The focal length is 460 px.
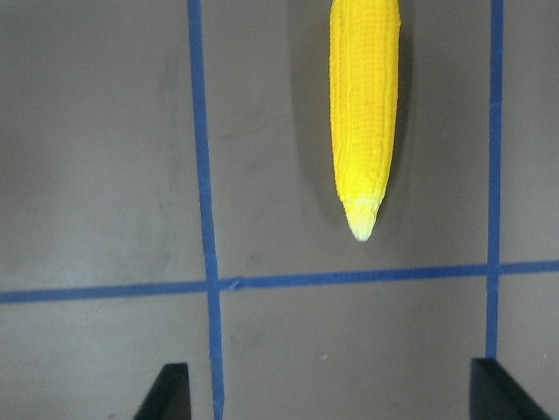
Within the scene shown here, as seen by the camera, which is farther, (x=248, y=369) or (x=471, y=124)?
(x=248, y=369)

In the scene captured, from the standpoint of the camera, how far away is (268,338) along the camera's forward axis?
39.1 centimetres

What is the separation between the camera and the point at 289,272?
0.382 metres

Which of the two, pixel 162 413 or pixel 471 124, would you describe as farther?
pixel 471 124

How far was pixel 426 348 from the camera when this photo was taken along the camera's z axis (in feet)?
1.297

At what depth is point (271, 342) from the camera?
1.284 ft

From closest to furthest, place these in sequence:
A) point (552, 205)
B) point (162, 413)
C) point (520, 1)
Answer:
point (162, 413), point (520, 1), point (552, 205)

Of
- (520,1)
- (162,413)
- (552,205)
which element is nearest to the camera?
(162,413)

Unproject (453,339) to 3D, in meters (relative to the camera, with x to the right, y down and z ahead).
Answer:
(0.149, 0.112, 0.395)

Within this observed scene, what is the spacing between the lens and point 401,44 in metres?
0.356

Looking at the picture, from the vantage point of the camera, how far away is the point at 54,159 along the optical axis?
364mm

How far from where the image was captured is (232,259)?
0.379 m

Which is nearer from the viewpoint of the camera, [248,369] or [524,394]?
[524,394]

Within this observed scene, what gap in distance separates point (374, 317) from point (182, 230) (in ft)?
0.577

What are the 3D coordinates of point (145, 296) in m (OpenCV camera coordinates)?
(-0.110, 0.071, 0.383)

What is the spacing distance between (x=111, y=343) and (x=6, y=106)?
20.5 cm

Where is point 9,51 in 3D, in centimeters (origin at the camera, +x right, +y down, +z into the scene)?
(-20.4, -12.0, 35.1)

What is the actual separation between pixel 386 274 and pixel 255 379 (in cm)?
14.3

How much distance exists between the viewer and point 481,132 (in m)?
0.368

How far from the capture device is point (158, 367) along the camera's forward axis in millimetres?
393

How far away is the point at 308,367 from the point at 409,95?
9.49 inches

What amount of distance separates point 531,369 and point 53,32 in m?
0.481

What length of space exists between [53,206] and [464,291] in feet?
1.126
